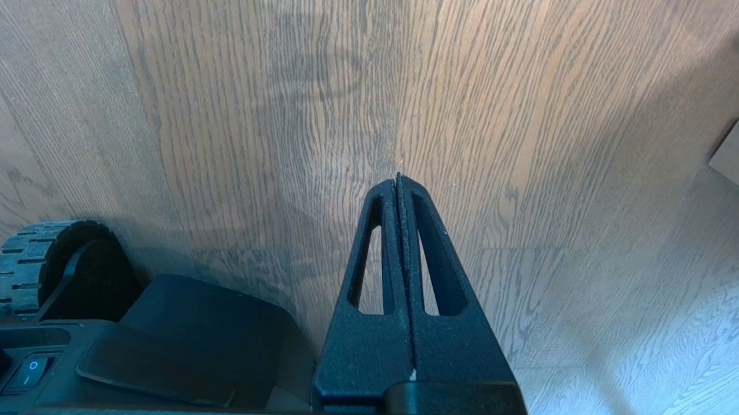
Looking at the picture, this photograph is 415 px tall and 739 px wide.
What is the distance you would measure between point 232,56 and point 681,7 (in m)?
0.41

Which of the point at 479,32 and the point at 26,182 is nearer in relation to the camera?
the point at 479,32

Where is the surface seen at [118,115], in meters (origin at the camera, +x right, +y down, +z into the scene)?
(-0.254, -0.093, 0.383)

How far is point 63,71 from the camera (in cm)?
35.4

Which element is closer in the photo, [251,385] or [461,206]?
[251,385]

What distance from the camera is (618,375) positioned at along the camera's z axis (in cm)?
74.6

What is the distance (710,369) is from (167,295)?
0.96 meters

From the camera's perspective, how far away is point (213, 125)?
395 mm

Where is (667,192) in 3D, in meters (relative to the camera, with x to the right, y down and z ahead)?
(0.368, -0.018, 0.481)

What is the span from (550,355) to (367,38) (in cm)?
62.5

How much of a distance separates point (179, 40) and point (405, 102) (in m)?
0.22

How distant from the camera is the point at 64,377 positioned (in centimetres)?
28.9

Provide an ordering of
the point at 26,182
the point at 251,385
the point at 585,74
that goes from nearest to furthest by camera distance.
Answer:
the point at 251,385
the point at 585,74
the point at 26,182

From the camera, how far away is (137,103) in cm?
37.6

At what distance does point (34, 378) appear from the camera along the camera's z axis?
0.949 ft

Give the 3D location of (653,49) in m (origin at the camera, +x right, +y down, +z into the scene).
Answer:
(0.274, -0.153, 0.376)

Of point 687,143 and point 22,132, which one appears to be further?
point 687,143

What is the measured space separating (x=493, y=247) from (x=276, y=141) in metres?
0.31

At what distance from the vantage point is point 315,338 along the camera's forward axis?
2.040 feet

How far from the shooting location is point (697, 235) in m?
0.53

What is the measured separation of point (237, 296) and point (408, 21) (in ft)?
1.22

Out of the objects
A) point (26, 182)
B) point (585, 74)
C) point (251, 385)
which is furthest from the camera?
point (26, 182)

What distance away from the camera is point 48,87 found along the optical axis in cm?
36.1
